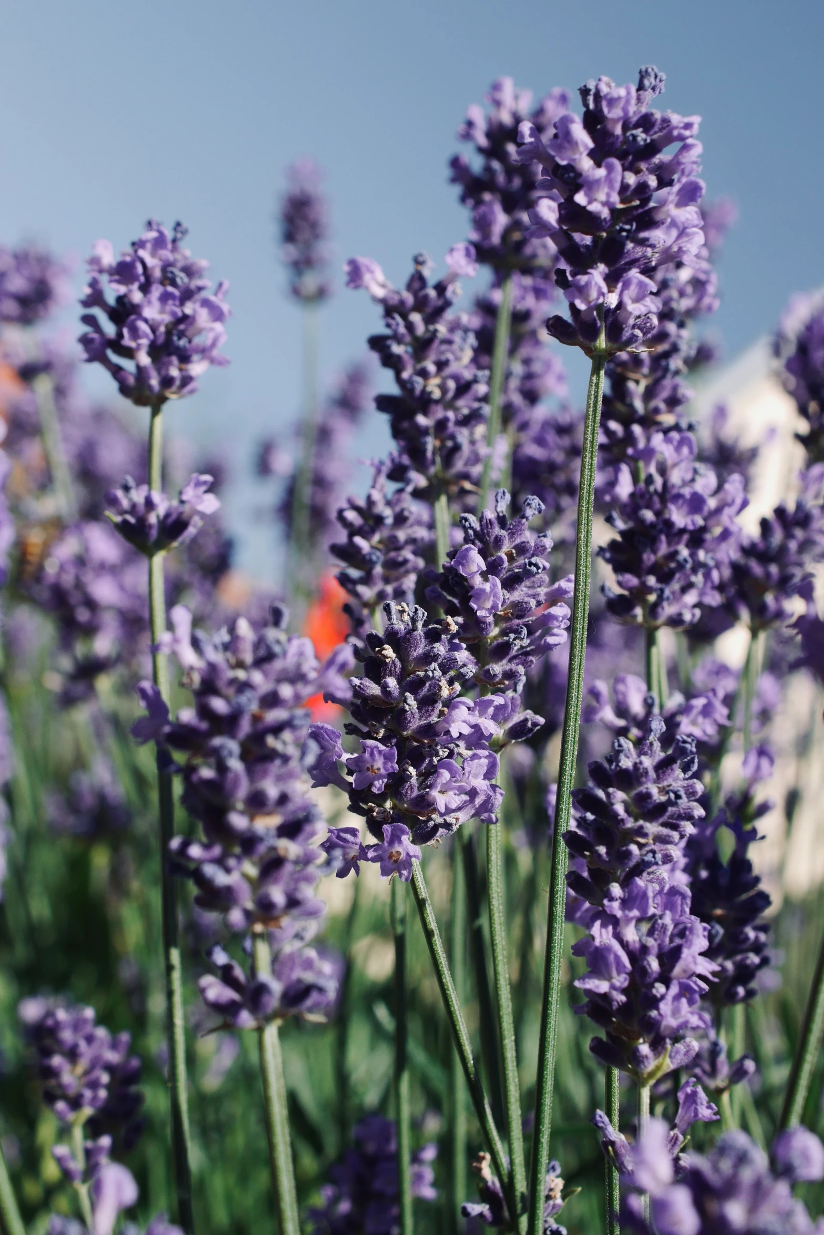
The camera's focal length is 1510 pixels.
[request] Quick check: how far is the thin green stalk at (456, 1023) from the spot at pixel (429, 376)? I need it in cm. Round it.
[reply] That's roughly 12 cm.
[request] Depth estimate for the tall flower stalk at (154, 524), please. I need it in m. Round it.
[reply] About 0.25 m from the camera.
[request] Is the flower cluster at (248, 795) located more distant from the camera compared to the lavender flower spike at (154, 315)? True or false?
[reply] False.
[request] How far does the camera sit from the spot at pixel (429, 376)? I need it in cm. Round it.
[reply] It's roughly 28 cm from the lens.
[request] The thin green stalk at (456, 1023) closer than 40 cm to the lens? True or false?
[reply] True.
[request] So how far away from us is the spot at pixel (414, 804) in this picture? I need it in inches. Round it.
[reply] Looks like 8 in.
